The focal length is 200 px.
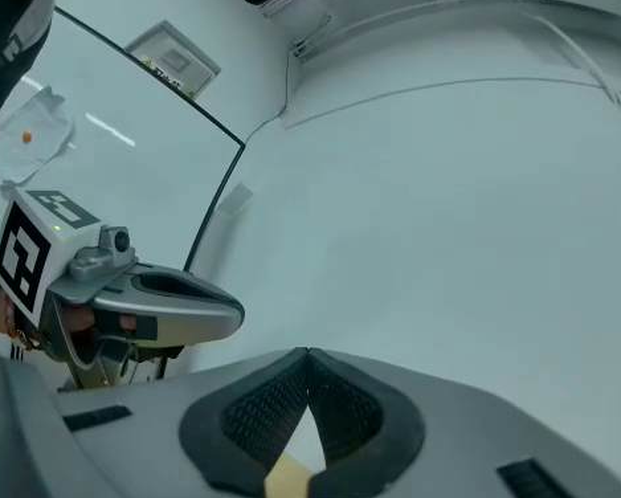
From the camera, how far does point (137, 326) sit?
0.102 metres

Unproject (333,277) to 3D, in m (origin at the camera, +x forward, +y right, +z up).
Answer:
(0.575, 0.065, -0.083)

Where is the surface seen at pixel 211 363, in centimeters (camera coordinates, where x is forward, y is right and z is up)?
(72.6, -41.7, -48.4)

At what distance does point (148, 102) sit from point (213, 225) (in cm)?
63.1

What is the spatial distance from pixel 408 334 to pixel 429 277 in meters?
0.142

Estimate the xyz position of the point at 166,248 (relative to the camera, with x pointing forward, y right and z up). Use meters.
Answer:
(0.593, -0.489, 0.002)

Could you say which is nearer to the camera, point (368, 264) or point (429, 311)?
point (429, 311)

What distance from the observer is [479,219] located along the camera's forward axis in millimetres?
405

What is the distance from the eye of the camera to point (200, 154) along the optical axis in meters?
0.648

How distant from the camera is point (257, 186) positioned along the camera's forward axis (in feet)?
3.349

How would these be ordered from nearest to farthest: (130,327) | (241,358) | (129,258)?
1. (130,327)
2. (129,258)
3. (241,358)

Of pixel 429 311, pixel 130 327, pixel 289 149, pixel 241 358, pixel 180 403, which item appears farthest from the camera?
pixel 289 149

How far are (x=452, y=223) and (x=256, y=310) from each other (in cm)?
67.0

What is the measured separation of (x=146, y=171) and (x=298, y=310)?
0.665m

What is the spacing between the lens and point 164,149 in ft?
1.799

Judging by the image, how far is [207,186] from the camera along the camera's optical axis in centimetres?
68.4

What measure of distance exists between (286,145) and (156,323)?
111.5 centimetres

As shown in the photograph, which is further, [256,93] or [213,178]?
[256,93]

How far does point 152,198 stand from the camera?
0.544 metres

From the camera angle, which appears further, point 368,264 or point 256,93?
point 256,93

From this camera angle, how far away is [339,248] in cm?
60.1

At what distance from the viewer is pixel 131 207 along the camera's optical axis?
0.497 m

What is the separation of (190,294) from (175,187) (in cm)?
62.6
